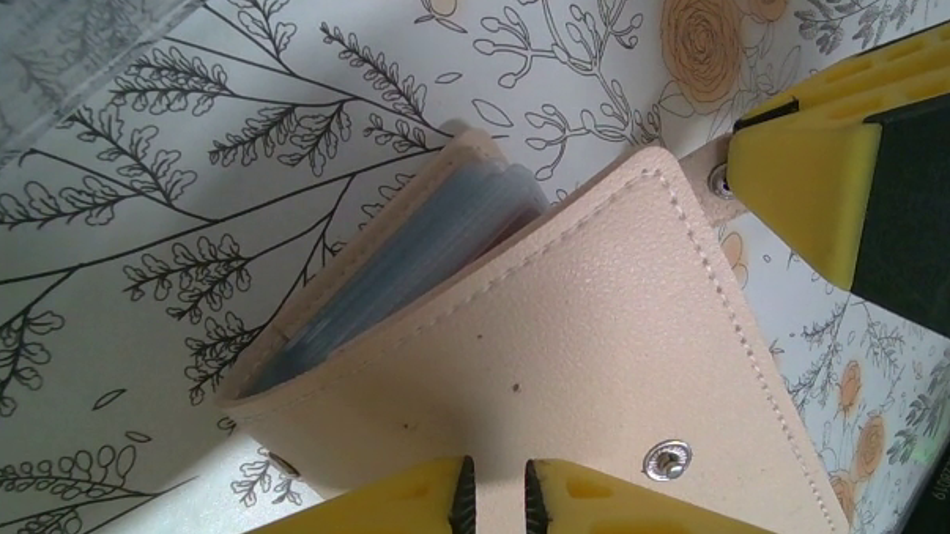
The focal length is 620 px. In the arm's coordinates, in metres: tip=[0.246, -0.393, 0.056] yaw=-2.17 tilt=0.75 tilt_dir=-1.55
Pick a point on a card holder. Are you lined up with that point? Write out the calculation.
Card holder: at (610, 341)
Spot straight below the gripper: (485, 477)
Offset right in the picture: about 0.015 m
Offset up in the picture: about 0.022 m
Picture right, in the arm's axes = (cos(yaw), sin(yaw)) = (cos(-2.17), sin(-2.17)) = (-0.564, -0.826)
Picture up, in the arm's axes = (-sin(yaw), cos(yaw)) = (0.826, -0.564)
Move = offset right * picture right + offset up * picture up = 0.015 * (-0.564, -0.826) + 0.022 * (0.826, -0.564) = (0.010, -0.025) m
Target = tip + move = (0.246, -0.393) + (0.010, -0.025) = (0.256, -0.418) m
Length of the move = sqrt(0.010^2 + (-0.025)^2) = 0.027 m
Lined up (within 0.02 m)? 0.027 >= 0.02, so no
